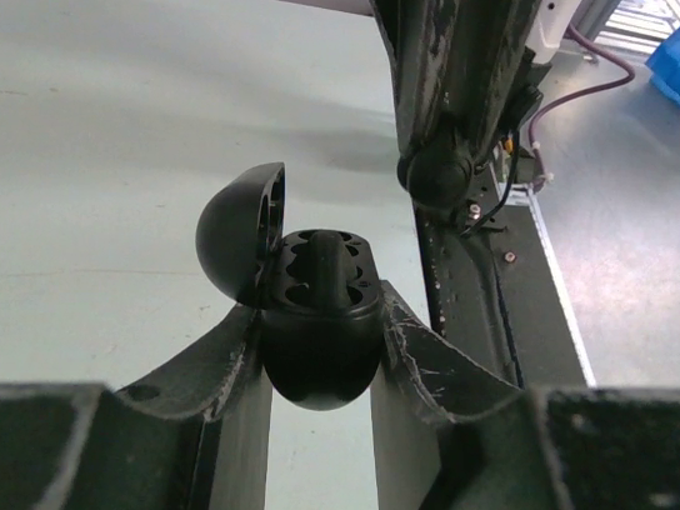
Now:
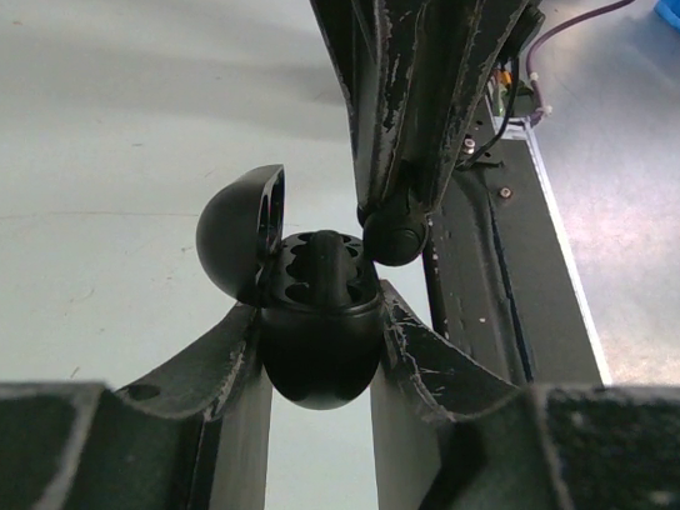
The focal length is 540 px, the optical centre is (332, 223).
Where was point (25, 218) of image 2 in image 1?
[53, 275]
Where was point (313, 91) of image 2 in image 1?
[326, 157]
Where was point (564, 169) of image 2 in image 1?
[566, 235]
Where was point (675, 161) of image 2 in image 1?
[674, 228]
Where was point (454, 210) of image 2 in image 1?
[460, 272]
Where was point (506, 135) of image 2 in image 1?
[510, 201]
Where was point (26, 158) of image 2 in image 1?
[57, 217]
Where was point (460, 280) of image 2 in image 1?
[466, 343]
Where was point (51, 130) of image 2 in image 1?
[81, 191]
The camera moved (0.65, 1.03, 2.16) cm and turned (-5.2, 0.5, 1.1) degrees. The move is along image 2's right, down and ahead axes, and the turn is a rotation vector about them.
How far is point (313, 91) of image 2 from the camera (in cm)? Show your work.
In image 1: (326, 157)
Lens distortion: small
Corrected for the turn = (326, 157) rotated by (5.2, -0.5, -1.1) degrees = (319, 107)
Shift in y = 107 − 91 = 16 px
Pixels from centre = 107 − 223 = -116 px
Depth = (focal length × move down − pixels from centre × move ahead) ÷ shift = (540 × 1.03 − (-116) × 2.16) ÷ 16 = (556.2 − (-250.56)) ÷ 16 = 806.76 ÷ 16 = 50.4 cm
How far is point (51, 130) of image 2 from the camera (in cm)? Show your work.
In image 1: (81, 191)
Lens distortion: small
Corrected for the turn = (81, 191) rotated by (5.2, -0.5, -1.1) degrees = (72, 146)
Shift in x = 72 − 51 = 21 px
Pixels from centre = 72 − 332 = -260 px
Depth = (focal length × move right − pixels from centre × move ahead) ÷ shift = (540 × 0.65 − (-260) × 2.16) ÷ 21 = (351 − (-561.6)) ÷ 21 = 912.6 ÷ 21 = 43.5 cm
